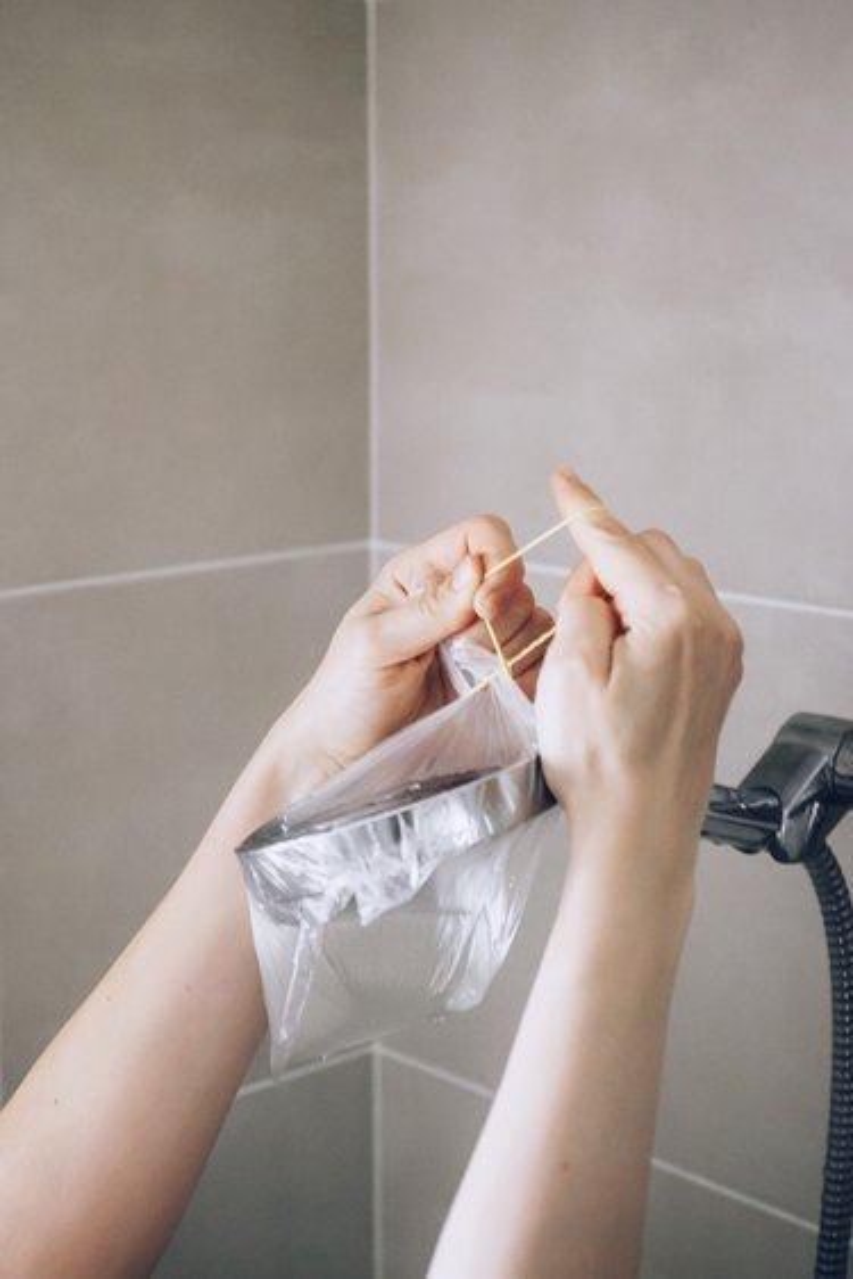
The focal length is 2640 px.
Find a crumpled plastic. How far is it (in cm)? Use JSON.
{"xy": [399, 872], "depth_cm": 129.3}
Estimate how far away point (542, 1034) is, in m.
1.262
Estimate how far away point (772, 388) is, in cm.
158.1
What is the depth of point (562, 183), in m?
1.682
